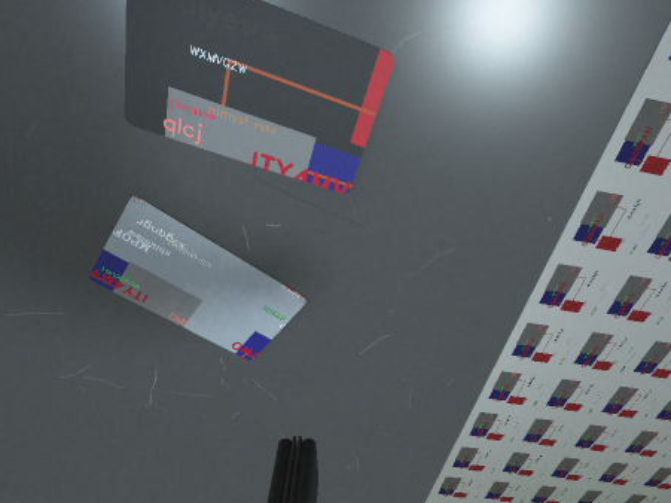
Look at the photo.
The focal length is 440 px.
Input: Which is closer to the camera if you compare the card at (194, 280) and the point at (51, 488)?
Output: The closer one is the card at (194, 280).
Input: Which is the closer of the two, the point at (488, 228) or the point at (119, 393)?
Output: The point at (488, 228) is nearer.
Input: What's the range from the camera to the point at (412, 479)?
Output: The depth is 29.0 cm.
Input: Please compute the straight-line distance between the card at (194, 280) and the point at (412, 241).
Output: It comes to 10.2 cm.
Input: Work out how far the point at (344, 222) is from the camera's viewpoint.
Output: Looks like 18.8 cm.
